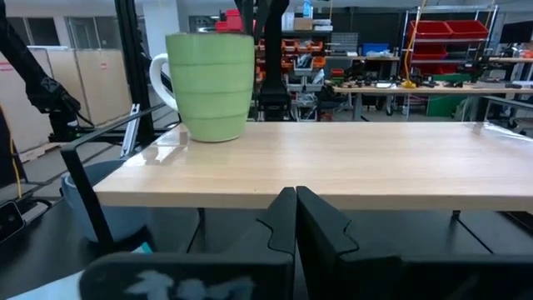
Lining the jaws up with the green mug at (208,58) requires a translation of 0.065 metres left and 0.048 metres up.
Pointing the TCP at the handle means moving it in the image up.
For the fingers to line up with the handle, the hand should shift 0.133 metres left.
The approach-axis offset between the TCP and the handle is 0.226 metres.
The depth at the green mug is 0.249 metres.
